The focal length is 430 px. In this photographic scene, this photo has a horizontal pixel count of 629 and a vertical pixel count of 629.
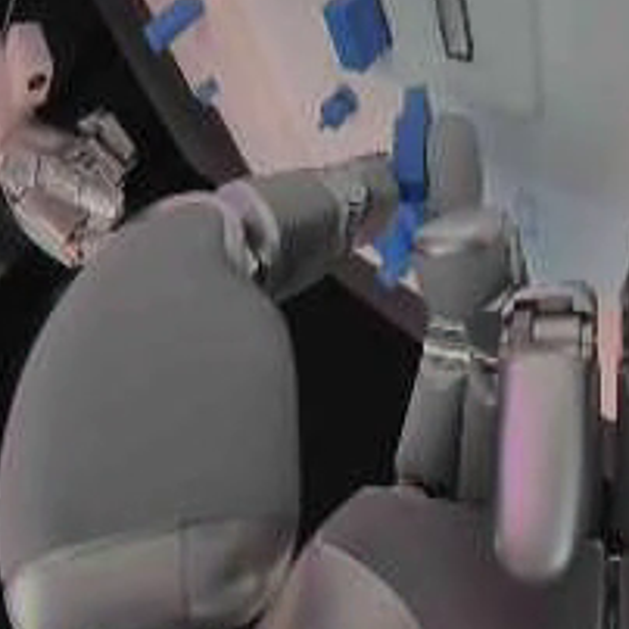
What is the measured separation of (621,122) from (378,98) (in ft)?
0.353

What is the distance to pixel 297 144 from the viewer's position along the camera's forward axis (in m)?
0.284

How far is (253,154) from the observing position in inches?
14.62

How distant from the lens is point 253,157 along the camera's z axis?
0.380m

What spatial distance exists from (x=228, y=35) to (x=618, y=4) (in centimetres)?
23.6

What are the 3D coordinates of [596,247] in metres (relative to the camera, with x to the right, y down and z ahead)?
(0.106, -0.018, 0.135)

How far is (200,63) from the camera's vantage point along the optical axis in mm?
315

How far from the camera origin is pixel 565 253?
0.496ft

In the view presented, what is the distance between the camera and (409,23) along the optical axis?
0.407ft

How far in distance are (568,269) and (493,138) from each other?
0.189 feet

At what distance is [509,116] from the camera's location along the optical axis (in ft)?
0.419

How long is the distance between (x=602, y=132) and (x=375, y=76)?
9.8cm

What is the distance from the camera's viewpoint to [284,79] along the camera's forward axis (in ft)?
0.768

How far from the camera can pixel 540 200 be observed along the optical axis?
144 millimetres

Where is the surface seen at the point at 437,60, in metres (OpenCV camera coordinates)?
(0.040, -0.068, 0.126)

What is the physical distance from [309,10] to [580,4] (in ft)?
0.399

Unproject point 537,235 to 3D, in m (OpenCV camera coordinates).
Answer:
(0.093, -0.025, 0.158)

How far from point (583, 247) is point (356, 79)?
116mm
